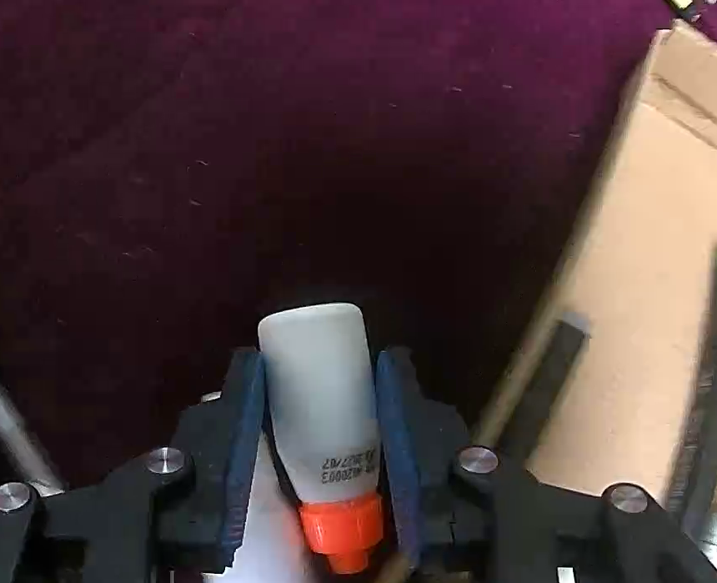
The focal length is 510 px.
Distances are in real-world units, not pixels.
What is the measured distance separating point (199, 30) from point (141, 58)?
2.4 centimetres

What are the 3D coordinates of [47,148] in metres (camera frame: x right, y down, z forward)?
(-0.107, -0.047, 0.148)

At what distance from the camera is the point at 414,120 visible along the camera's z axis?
0.523 feet

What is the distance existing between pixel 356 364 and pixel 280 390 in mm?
19

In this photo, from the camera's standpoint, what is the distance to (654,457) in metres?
0.14

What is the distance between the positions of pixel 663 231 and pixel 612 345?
0.04 m

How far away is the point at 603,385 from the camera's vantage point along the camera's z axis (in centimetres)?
14.5

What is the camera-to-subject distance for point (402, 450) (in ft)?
0.30

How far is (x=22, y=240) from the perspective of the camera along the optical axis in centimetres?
14.3

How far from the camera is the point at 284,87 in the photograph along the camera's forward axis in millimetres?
158

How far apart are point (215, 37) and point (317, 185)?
6.8 centimetres

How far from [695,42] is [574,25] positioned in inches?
2.25

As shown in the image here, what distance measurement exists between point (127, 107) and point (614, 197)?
169 millimetres

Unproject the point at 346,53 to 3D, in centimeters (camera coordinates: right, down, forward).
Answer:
(-0.3, -8.1, 16.2)

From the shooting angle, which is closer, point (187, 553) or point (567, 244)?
point (187, 553)

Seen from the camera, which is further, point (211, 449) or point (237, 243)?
point (237, 243)

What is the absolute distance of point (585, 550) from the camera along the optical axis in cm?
7.0

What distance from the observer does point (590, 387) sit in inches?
5.70

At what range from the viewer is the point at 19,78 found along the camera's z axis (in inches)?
5.96

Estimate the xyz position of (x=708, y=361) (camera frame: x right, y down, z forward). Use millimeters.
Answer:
(115, 26, 139)

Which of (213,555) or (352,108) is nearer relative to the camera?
(213,555)
